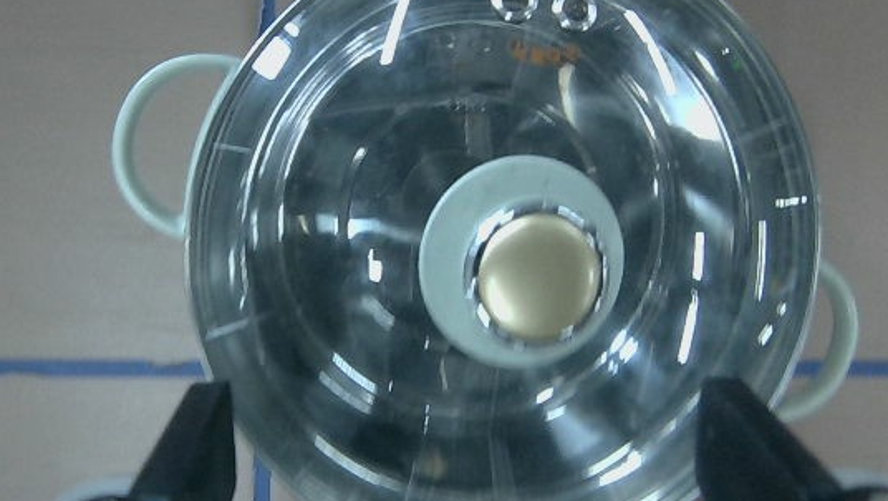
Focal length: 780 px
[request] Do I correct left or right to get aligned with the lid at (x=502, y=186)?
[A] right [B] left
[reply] [A] right
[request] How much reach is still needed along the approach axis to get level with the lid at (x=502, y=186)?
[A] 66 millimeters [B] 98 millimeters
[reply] [B] 98 millimeters
